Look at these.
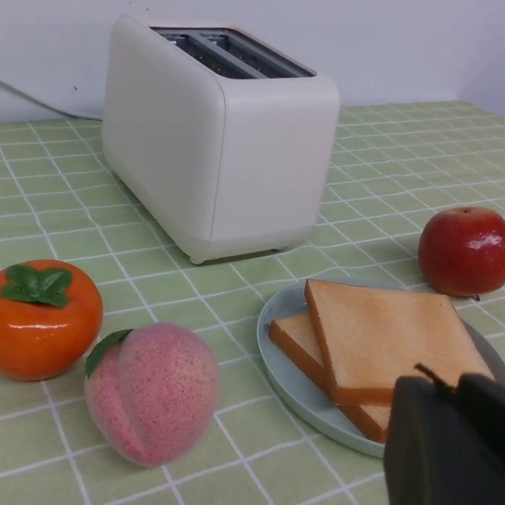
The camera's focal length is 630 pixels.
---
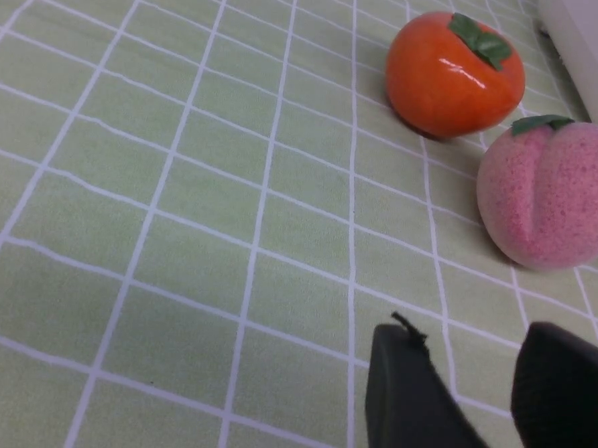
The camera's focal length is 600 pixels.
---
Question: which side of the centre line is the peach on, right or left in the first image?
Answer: Left.

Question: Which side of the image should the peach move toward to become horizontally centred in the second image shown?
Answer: Left.

